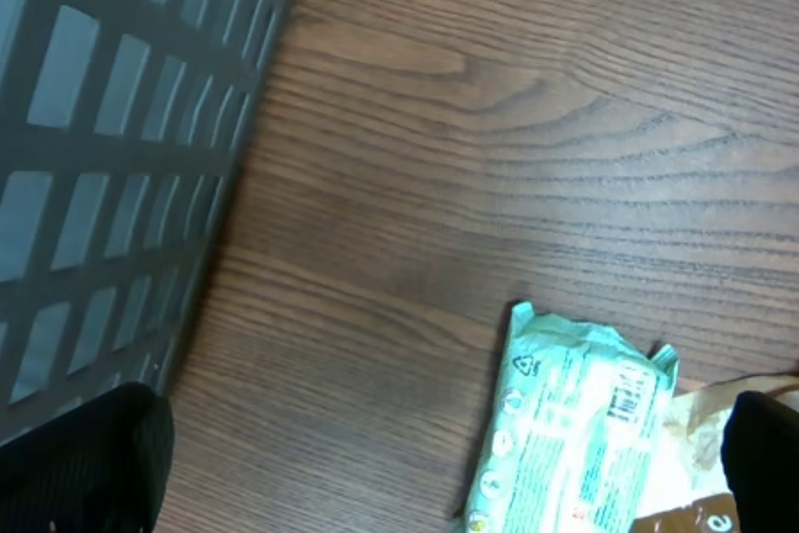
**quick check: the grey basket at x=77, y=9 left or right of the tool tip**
left

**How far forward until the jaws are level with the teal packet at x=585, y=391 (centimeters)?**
12.5

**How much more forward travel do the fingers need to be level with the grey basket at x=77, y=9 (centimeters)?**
6.2

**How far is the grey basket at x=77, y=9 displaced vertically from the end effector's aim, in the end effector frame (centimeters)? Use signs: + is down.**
-5.7

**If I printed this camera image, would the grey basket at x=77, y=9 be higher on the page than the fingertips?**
yes

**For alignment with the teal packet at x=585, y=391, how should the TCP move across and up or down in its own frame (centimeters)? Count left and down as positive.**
-6.6, 11.2

